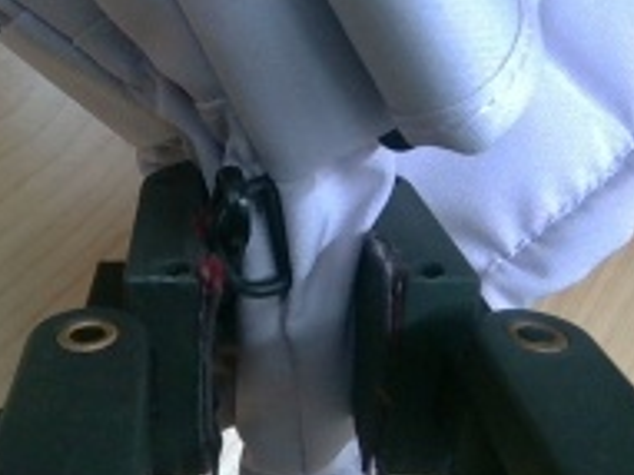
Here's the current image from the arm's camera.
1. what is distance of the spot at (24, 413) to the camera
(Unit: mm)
~59 mm
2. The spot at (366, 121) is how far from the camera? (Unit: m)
~0.079 m
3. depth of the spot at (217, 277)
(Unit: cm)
~8.5 cm
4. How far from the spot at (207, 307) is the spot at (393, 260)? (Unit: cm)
~2.1 cm
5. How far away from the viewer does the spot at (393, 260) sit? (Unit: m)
~0.082 m
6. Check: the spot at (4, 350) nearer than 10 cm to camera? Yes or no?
no
